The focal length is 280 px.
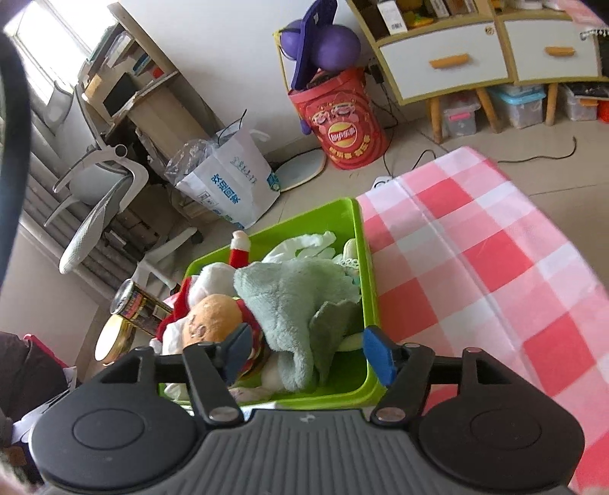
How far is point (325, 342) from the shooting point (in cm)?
20.4

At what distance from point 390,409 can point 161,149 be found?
1257mm

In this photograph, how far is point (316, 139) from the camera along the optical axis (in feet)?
3.803

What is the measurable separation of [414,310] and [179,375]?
0.212 meters

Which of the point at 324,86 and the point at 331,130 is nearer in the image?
the point at 324,86

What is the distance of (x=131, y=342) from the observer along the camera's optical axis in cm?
31.1

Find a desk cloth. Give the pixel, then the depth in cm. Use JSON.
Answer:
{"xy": [476, 243], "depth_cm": 24.5}

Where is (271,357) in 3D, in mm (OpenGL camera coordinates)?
(-27, -73, -214)

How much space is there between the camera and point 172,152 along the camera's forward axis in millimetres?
1058

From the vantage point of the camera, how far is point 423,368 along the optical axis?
7.7 centimetres

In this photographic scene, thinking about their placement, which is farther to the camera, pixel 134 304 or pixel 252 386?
pixel 134 304

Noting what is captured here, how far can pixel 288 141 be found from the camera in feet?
3.943

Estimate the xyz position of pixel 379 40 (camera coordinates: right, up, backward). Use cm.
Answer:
(19.5, 60.2, -56.9)

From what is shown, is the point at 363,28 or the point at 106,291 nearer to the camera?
the point at 363,28

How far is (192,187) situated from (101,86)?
108.7 centimetres

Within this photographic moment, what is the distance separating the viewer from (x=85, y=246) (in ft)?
2.626

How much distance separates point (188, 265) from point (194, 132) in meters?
0.635

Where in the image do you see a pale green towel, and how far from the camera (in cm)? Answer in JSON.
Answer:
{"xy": [289, 300], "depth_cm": 19.9}

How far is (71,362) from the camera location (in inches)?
46.14
